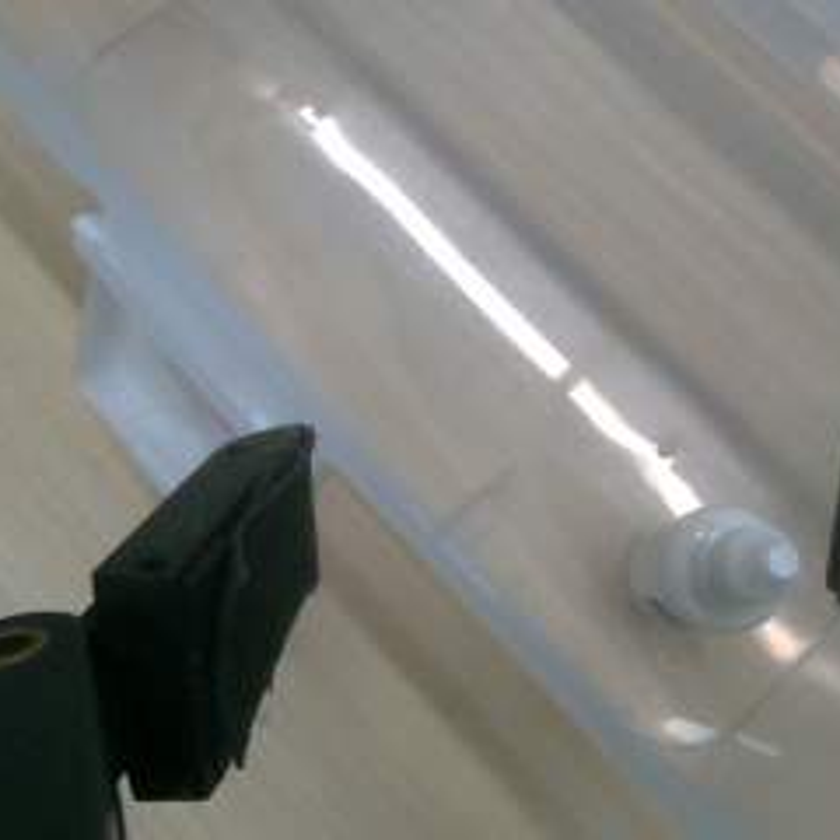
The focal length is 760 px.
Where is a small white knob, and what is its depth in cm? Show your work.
Pixel: (712, 568)
Opposite edges: (686, 623), (742, 511)
Apparent size = sqrt((742 - 686)^2 + (623 - 511)^2) = 125 px
True size: about 2.9 cm
Distance = focal length * true size / apparent size = 760 * 2.9 / 125 = 17.6 cm
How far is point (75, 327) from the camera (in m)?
0.24
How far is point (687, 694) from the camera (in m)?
0.22
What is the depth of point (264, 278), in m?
0.25
